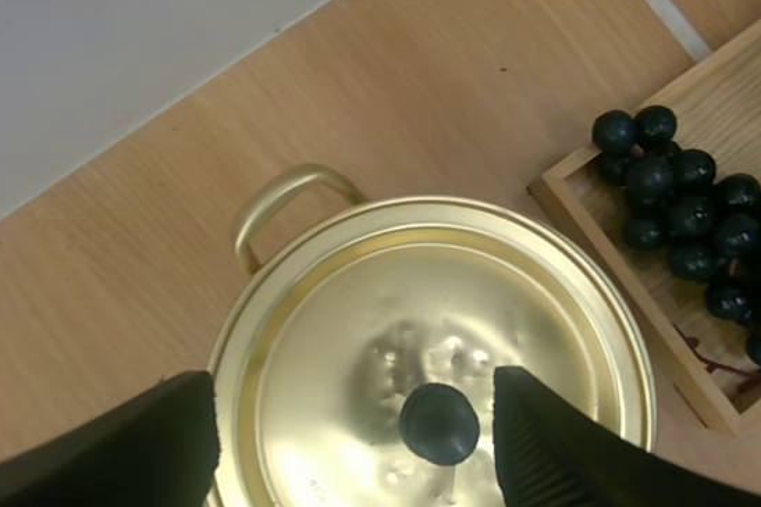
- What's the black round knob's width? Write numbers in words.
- three centimetres
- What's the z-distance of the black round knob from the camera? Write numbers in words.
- eighteen centimetres
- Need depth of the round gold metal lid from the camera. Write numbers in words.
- twenty-one centimetres
